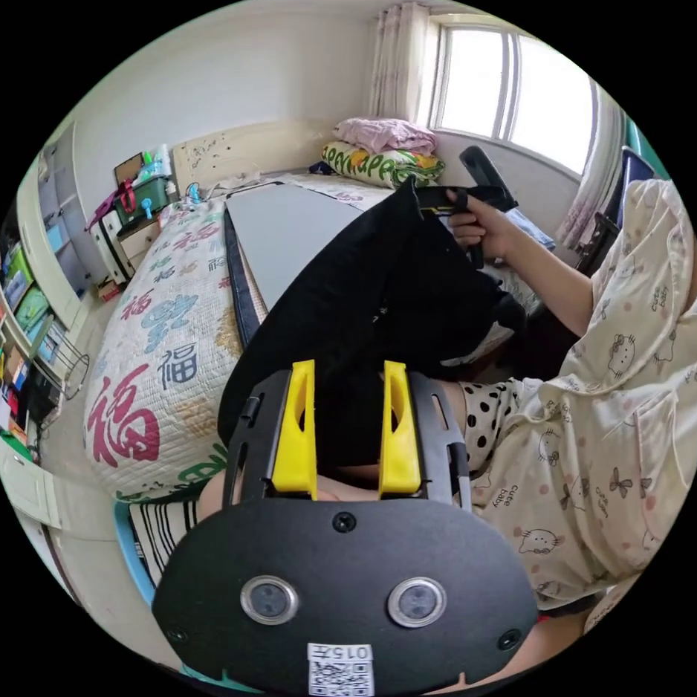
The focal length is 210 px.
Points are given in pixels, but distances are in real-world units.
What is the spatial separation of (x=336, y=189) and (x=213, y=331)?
4.926 feet

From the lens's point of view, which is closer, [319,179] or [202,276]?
[202,276]

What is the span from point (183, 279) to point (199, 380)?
0.486 metres

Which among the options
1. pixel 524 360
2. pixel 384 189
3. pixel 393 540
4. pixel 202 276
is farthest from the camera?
pixel 384 189

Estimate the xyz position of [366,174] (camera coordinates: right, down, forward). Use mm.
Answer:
(168, -1643, 1576)

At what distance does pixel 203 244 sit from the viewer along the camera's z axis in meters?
0.765

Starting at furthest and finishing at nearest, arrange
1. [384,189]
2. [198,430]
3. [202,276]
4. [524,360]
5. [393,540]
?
[384,189]
[524,360]
[202,276]
[198,430]
[393,540]

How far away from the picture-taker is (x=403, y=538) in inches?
1.55

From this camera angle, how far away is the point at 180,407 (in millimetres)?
323

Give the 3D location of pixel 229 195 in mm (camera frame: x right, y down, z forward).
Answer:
(-1105, -1445, 1473)

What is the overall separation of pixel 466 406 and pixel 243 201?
5.631 ft

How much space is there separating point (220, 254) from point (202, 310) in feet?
1.067

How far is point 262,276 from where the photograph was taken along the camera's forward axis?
1.760 ft

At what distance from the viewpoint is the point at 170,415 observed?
1.024ft

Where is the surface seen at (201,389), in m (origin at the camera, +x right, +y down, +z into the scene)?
(-0.291, 0.078, 0.346)

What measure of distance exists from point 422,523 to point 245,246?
850mm

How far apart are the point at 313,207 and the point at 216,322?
32.34 inches

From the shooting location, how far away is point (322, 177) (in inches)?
74.19

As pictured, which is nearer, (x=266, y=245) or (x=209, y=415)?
(x=209, y=415)

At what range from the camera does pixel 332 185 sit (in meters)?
1.502

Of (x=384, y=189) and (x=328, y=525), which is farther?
(x=384, y=189)

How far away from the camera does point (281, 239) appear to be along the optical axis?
67.9cm

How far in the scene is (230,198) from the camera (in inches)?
54.12
